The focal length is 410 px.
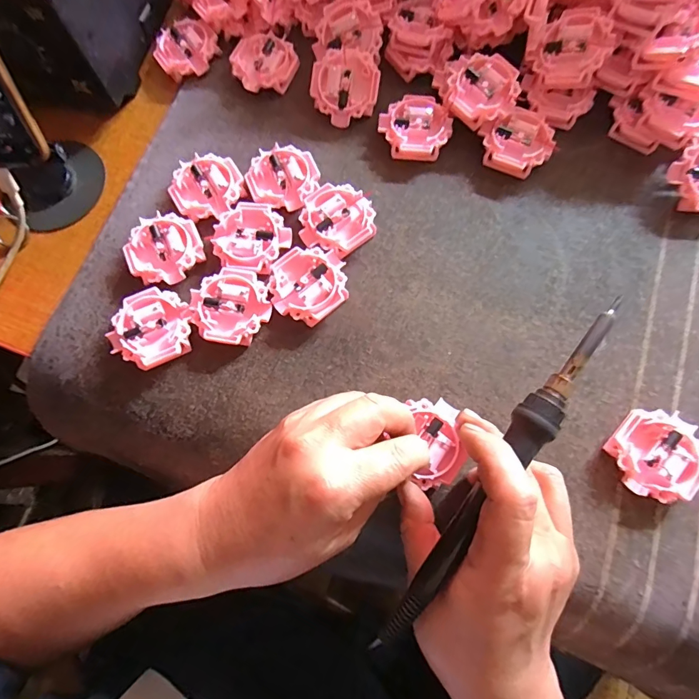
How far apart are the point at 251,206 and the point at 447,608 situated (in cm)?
27.8

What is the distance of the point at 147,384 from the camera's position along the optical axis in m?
0.276

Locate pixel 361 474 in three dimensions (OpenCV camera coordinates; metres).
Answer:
(0.006, 0.060, 0.194)

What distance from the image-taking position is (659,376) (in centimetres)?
27.3

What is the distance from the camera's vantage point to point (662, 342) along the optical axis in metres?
0.278

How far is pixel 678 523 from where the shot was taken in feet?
0.815

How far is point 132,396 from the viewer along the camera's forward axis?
0.276 metres

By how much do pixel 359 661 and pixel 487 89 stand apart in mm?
549

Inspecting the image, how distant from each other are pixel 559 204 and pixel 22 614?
1.428 feet

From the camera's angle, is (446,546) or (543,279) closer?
(446,546)

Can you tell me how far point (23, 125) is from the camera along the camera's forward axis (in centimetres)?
24.9

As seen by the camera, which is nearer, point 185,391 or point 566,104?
point 185,391

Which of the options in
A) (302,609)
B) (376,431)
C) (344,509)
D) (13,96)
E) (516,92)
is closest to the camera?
(344,509)

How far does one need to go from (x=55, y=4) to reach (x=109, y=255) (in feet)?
0.519

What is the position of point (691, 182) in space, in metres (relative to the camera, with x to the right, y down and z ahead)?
(0.244, -0.120, 0.291)

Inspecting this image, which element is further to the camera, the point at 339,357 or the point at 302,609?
the point at 302,609

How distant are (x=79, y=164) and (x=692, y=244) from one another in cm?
47.8

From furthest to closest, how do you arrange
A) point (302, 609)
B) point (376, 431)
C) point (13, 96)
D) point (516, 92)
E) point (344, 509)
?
1. point (302, 609)
2. point (516, 92)
3. point (13, 96)
4. point (376, 431)
5. point (344, 509)

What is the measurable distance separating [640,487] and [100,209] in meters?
0.426

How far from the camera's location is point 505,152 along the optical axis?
1.001ft

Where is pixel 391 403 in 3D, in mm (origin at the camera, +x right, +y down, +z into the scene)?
(23, 30, 226)

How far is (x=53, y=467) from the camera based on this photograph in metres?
0.596

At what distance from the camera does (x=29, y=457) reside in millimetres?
546
